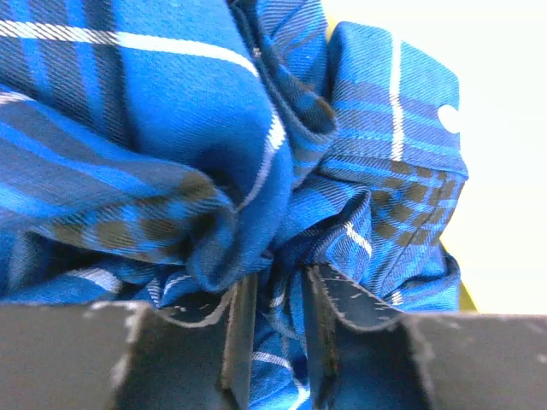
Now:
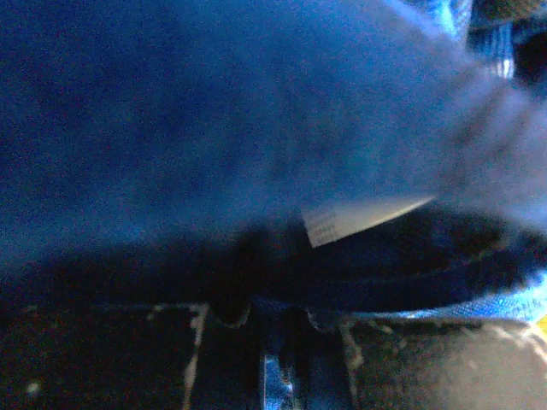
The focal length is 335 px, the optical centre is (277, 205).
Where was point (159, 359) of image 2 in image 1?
on the gripper
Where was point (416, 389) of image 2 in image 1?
on the gripper
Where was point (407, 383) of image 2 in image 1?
on the gripper
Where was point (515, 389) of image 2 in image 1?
on the gripper
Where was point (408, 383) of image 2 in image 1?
on the gripper
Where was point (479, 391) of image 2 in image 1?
on the gripper
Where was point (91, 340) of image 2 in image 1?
on the gripper
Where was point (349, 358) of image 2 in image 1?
on the gripper
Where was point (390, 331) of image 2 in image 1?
on the gripper
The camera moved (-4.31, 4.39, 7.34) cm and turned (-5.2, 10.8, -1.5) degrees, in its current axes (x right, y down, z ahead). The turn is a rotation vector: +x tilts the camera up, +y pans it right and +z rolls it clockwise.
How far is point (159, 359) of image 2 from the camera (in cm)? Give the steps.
In image 1: it moves with the camera, so can't triangulate
Estimated depth ≈ 3.1 cm
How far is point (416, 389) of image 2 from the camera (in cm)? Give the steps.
In image 1: it moves with the camera, so can't triangulate
Estimated depth ≈ 2.9 cm
